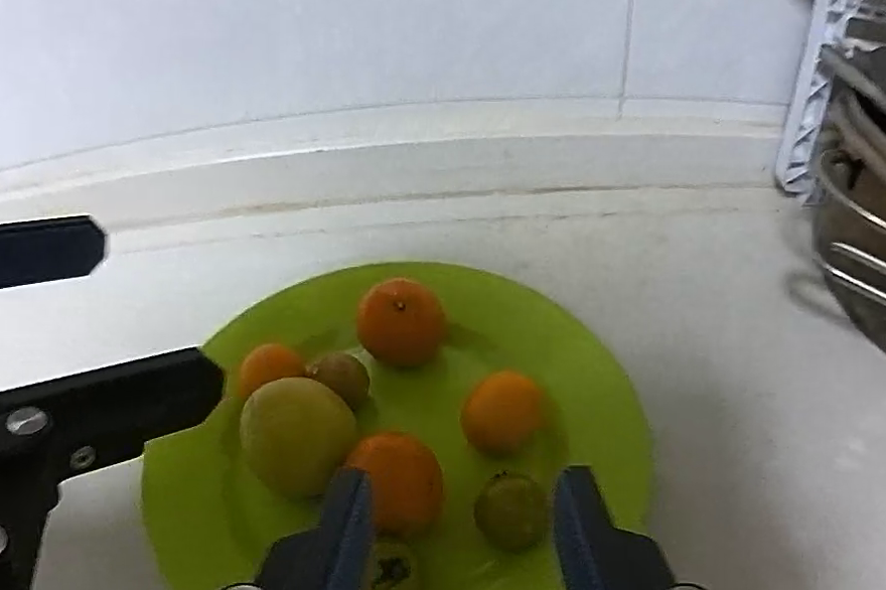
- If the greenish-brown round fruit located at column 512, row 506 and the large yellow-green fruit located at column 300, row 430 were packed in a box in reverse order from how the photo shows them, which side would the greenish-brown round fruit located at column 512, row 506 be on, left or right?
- Left
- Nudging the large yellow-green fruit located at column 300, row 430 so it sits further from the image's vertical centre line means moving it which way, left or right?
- Left
